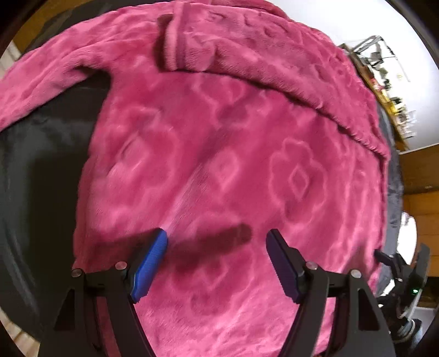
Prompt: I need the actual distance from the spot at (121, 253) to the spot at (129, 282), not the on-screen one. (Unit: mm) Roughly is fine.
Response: 41 mm

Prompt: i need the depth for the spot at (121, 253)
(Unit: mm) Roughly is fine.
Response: 93 mm

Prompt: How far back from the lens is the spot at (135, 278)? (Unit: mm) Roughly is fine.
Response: 63 mm

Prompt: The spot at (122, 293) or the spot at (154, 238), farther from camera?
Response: the spot at (154, 238)

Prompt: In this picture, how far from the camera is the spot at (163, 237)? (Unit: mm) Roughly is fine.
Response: 105 mm

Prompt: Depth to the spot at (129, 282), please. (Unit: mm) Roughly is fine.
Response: 60 mm

